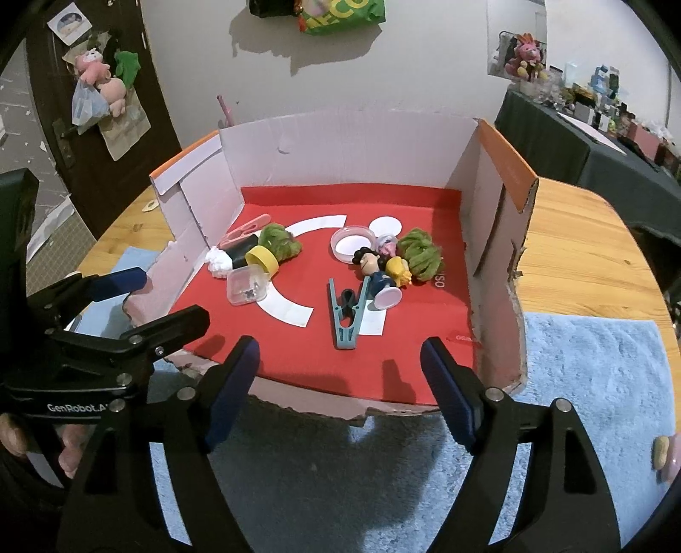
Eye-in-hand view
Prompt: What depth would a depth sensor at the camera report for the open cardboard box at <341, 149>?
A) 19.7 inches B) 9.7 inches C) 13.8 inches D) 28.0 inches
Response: B

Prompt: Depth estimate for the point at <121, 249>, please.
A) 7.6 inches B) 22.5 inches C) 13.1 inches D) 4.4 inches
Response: C

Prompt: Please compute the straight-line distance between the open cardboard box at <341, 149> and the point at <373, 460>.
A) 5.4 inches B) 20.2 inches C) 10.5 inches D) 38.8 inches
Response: C

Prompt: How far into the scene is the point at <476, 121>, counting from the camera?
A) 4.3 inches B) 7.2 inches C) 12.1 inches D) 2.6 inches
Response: B

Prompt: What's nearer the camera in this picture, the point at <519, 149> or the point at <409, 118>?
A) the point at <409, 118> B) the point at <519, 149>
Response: A

